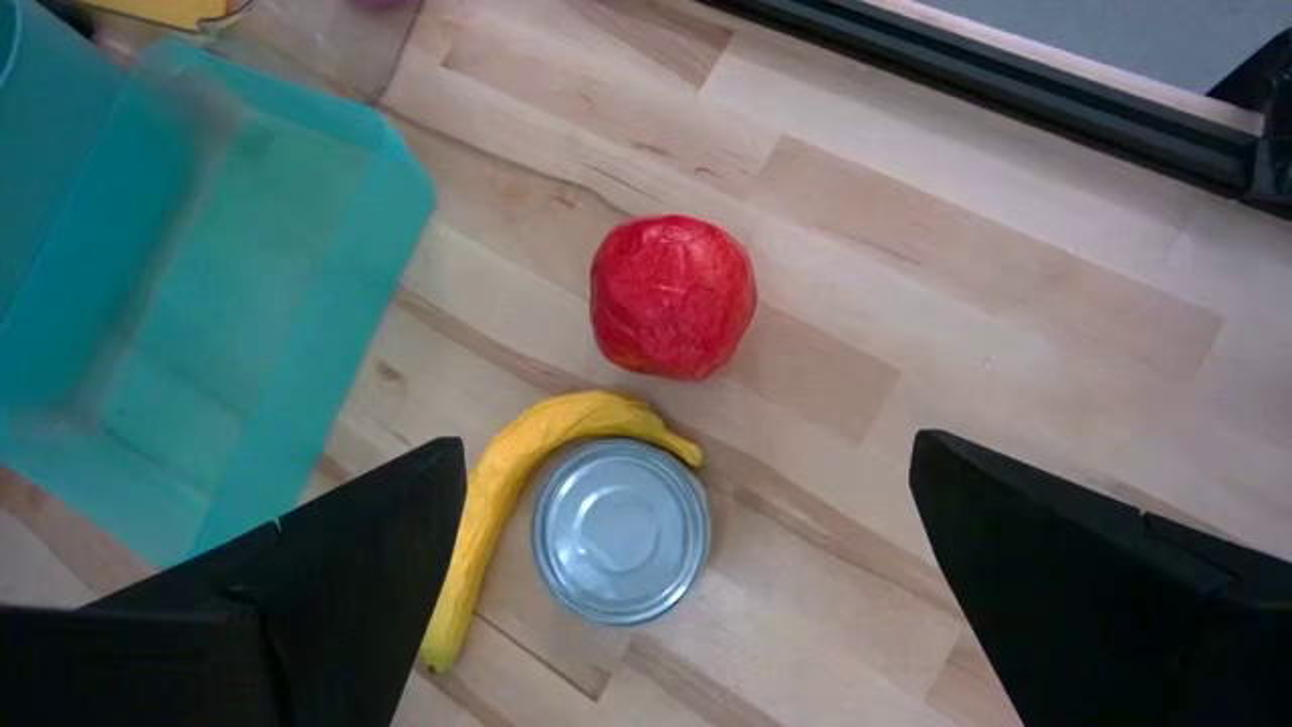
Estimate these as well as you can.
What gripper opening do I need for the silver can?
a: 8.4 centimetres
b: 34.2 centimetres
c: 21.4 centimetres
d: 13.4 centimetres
a

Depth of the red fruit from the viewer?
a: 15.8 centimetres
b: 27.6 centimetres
b

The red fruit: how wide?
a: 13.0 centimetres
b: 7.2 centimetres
b

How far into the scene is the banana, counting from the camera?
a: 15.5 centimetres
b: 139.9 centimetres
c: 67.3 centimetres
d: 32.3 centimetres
d

